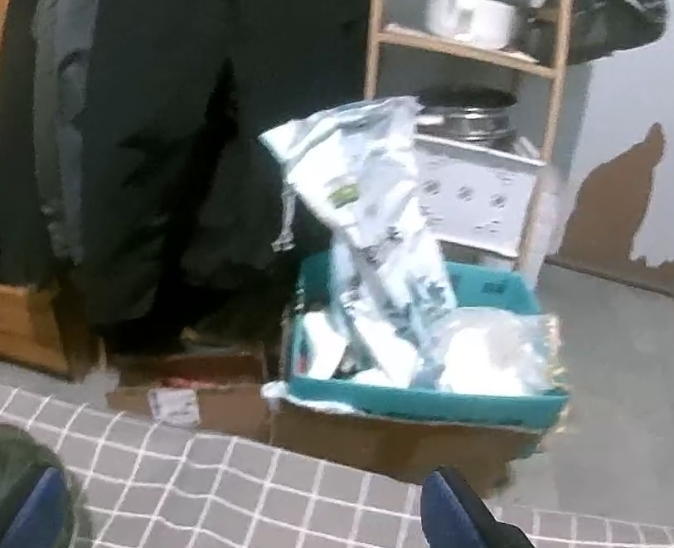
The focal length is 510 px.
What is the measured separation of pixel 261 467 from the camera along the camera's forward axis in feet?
1.369

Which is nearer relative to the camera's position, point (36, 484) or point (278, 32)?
point (36, 484)

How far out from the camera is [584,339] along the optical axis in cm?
135.6

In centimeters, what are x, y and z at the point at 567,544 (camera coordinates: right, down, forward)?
(22.1, 23.1, 38.4)

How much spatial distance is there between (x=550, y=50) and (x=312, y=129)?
493mm

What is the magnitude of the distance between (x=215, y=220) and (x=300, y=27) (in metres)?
0.296

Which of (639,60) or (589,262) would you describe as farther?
(589,262)

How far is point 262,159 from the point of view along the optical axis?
2.074 ft

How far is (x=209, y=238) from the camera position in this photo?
71.8 centimetres

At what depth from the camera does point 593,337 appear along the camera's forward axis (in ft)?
4.497

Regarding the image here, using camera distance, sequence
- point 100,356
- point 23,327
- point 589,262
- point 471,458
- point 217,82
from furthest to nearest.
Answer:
point 589,262 → point 100,356 → point 23,327 → point 471,458 → point 217,82

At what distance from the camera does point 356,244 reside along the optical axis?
1.963 ft

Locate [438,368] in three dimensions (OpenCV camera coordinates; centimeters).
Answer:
(12.9, 11.4, 62.3)

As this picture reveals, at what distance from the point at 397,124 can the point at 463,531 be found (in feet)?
2.032

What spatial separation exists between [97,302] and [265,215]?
25.8 cm

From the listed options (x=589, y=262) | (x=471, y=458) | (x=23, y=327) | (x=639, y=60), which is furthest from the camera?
(x=589, y=262)

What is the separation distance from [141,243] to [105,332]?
0.373m

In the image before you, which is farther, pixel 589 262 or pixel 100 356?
pixel 589 262

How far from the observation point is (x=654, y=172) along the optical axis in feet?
4.905

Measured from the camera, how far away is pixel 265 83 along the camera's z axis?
603 millimetres

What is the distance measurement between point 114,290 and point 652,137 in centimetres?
165.9

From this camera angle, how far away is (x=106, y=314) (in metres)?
0.649

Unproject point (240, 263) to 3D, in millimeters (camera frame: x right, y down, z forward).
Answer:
(-134, -16, 708)
